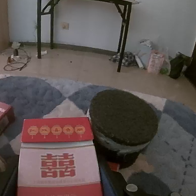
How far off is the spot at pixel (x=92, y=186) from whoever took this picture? 9.2 centimeters.
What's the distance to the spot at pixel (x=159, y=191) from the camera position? 13.9 centimeters.
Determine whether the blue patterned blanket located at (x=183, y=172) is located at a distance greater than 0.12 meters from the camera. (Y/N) Y.
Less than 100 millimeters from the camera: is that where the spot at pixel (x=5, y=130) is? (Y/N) N.
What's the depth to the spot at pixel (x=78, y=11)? 160.3 centimeters.
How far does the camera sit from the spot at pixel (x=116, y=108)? 15.4 centimeters.
